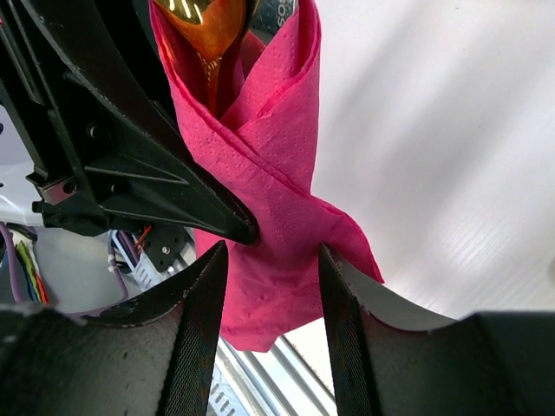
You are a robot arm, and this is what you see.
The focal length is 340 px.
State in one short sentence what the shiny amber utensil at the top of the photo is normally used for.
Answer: It looks like a spoon, which is normally used for eating, stirring or serving food.
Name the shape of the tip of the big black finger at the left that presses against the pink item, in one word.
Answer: Rounded
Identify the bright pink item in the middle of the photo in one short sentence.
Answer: It is a folded piece of pink fabric, such as a cloth or napkin.
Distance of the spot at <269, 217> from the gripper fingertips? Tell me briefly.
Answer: 2.3 centimetres from the fingertips.
